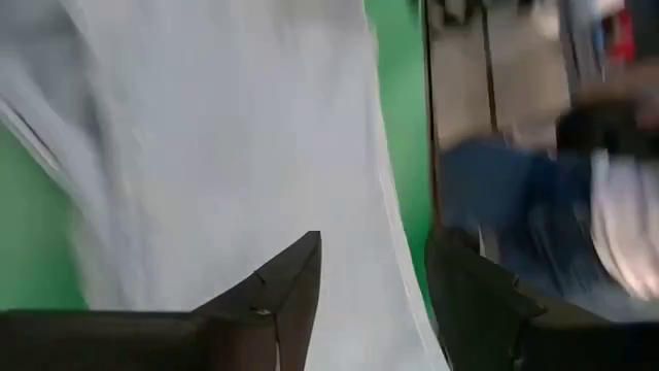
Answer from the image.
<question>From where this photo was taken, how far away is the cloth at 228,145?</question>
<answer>21.7 cm.</answer>
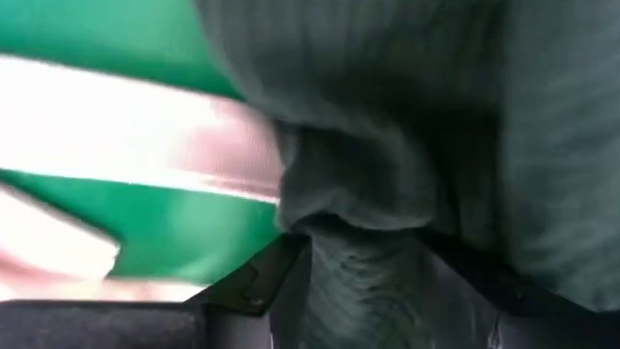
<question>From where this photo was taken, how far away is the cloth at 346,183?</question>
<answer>10.0 cm.</answer>
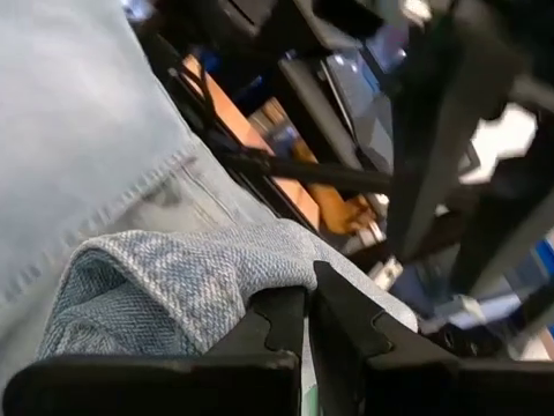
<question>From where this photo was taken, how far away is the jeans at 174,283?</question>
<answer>8.6 cm.</answer>
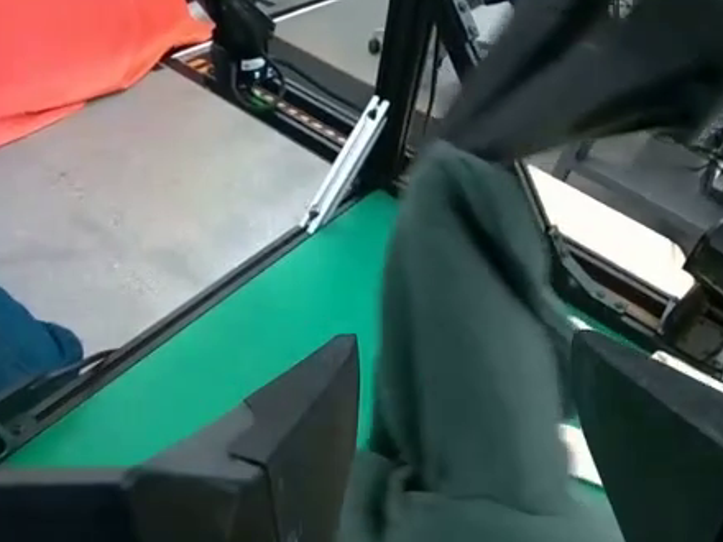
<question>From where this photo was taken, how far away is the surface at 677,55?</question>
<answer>12.7 cm.</answer>
